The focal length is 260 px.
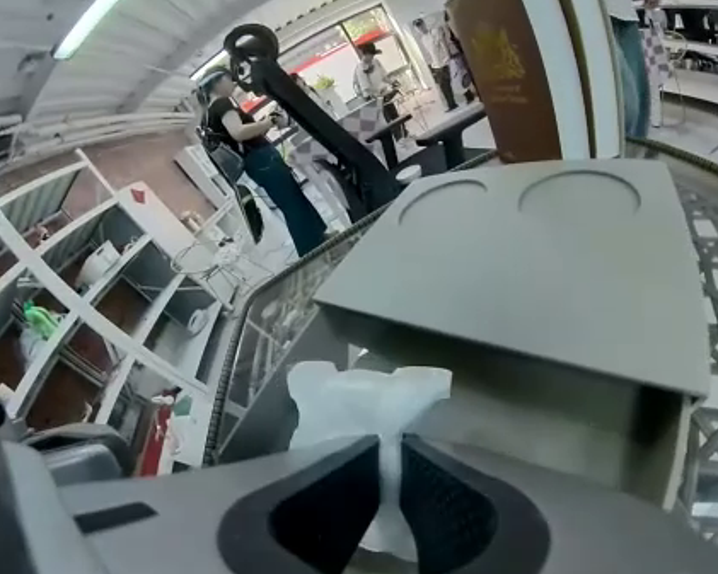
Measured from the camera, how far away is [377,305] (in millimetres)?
159

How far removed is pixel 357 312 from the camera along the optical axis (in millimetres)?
167

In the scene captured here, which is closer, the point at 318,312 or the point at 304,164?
the point at 318,312

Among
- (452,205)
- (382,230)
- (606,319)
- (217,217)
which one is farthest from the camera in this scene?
(217,217)

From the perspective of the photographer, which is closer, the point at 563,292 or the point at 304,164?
the point at 563,292

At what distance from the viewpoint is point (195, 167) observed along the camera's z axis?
390.4 cm

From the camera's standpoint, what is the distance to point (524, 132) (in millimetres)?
234

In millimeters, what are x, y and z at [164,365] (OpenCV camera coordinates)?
(-1314, 490, 1500)

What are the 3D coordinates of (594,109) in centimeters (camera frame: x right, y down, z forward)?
(21.8, -18.1, 16.4)

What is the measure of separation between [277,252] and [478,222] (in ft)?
9.911

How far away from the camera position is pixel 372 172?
72.1 centimetres

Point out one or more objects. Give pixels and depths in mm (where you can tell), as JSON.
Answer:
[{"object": "tissue", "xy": [365, 402], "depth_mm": 108}, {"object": "brown book-like case", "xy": [509, 43]}]

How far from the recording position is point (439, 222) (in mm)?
191

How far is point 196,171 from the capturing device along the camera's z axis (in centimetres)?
394.0

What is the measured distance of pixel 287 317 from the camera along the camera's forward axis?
1.127ft

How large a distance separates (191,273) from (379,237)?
99.90 inches

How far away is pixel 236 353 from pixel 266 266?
2.667m

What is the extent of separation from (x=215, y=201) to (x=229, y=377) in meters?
4.938
